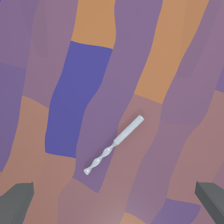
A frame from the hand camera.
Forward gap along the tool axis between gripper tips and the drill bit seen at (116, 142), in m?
roughly 0.04 m

